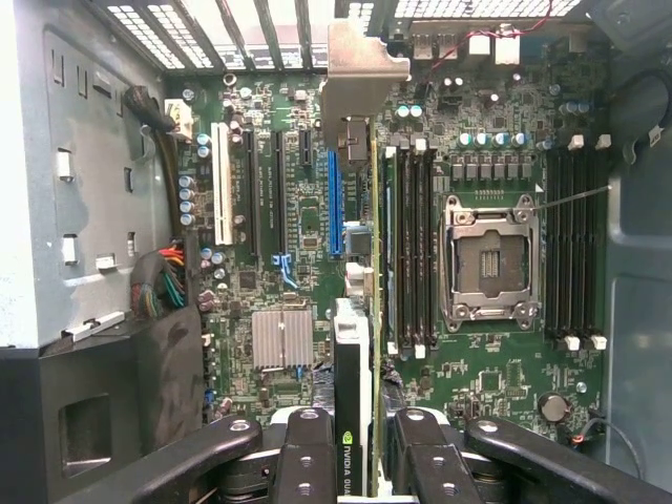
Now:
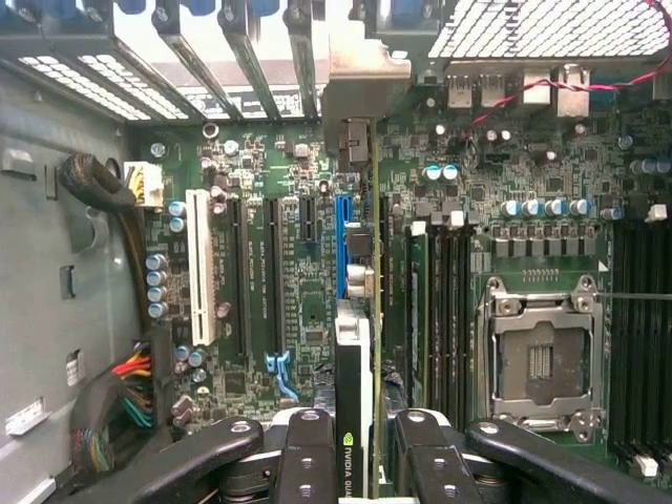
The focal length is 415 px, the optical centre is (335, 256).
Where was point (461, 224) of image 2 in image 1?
[424, 149]
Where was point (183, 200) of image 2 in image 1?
[208, 132]
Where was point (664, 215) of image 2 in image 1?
[581, 143]
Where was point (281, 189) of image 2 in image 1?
[285, 125]
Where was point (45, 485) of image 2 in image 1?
[117, 314]
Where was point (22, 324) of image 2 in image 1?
[104, 196]
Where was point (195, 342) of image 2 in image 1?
[218, 242]
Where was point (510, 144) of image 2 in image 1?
[464, 90]
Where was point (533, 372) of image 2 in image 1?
[484, 272]
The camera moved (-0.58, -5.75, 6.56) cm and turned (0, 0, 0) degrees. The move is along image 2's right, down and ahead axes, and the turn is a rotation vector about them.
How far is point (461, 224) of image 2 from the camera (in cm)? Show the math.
Same point in image 1: (424, 149)
Lens distortion: small
Corrected for the turn = (424, 149) rotated by (0, 0, 0) degrees = (424, 149)
Shift in y = 149 - 224 = -75 px
Pixels from centre = 149 - 256 = -107 px
Depth = (focal length * move down - pixels from centre * move ahead) / shift = (415 * (-5.75) - (-107) * 6.56) / (-75) = (-2386.25 - (-701.92)) / (-75) = -1684.33 / (-75) = 22.5 cm
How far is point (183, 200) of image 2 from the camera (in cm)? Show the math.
Same point in image 1: (208, 132)
Lens distortion: small
Corrected for the turn = (208, 132) rotated by (0, 0, 0) degrees = (208, 132)
Shift in y = 132 - 200 = -68 px
Pixels from centre = 132 - 256 = -124 px
Depth = (focal length * move down - pixels from centre * move ahead) / shift = (415 * (-5.75) - (-124) * 6.56) / (-68) = (-2386.25 - (-813.44)) / (-68) = -1572.81 / (-68) = 23.1 cm
